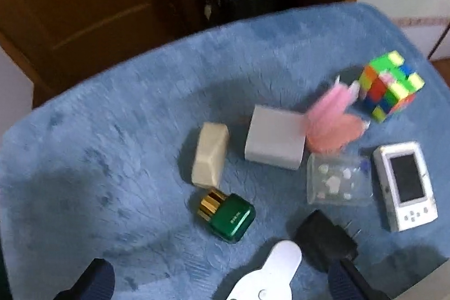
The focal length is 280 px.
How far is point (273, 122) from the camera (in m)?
0.26
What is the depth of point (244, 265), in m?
0.25
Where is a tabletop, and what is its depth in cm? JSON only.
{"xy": [110, 163], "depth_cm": 29.1}
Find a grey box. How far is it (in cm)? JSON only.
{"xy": [275, 137], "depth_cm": 25.4}
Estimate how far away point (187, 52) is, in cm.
33.0
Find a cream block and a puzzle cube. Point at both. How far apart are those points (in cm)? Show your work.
Cream block: at (210, 160), depth ≈ 24.1 cm
Puzzle cube: at (391, 86), depth ≈ 23.5 cm
Offset across the image ≈ 20.5 cm
Depth offset = 24.1 - 23.5 = 0.6 cm
Distance = sqrt(offset across the image^2 + depth offset^2) = sqrt(20.5^2 + 0.6^2) = 20.5 cm
